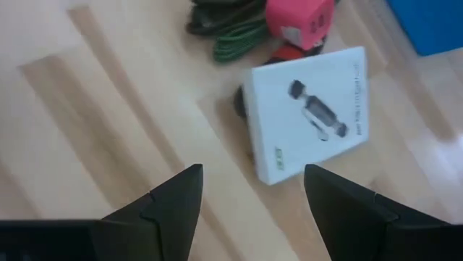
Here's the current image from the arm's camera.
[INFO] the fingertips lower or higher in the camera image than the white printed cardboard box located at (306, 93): lower
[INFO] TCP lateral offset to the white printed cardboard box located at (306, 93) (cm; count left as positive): -4.4
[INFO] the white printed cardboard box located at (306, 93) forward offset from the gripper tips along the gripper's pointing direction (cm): 7.8
